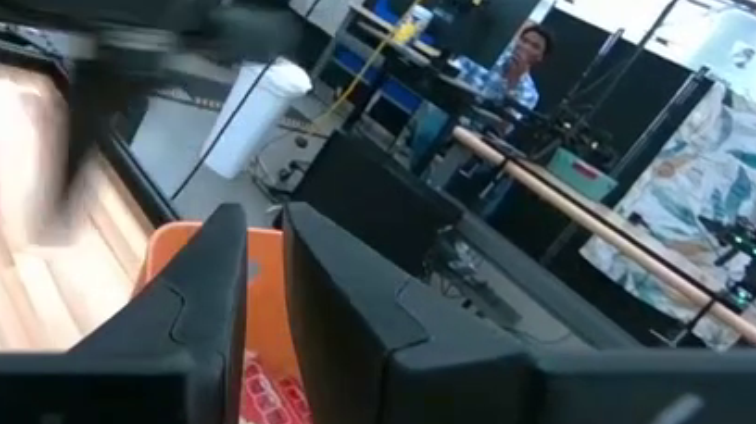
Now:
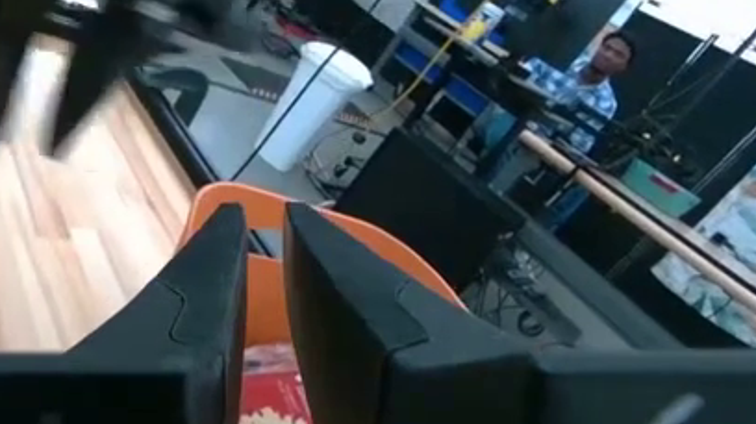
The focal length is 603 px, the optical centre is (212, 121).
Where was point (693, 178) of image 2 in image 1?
[611, 163]
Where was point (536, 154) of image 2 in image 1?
[469, 149]
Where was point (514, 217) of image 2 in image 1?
[452, 210]
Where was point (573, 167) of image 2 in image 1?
[503, 159]
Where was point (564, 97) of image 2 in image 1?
[489, 91]
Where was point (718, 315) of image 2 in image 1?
[639, 289]
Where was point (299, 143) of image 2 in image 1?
[244, 150]
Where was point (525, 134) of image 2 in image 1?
[458, 130]
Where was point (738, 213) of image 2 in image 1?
[651, 193]
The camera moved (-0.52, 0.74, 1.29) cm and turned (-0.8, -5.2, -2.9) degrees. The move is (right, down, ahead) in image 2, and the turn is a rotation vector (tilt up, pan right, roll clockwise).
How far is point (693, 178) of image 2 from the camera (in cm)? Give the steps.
Same point in image 1: (611, 163)
Lens distortion: too large to triangulate
Estimated depth ~ 263.0 cm
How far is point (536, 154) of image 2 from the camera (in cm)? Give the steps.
Same point in image 1: (469, 149)
Lens distortion: small
With the camera's turn undone = (469, 149) rotated by (0.8, 5.2, 2.9) degrees = (535, 157)
Disparity in y = 157 - 154 = 3 px, too small to triangulate
Estimated depth ~ 249.0 cm
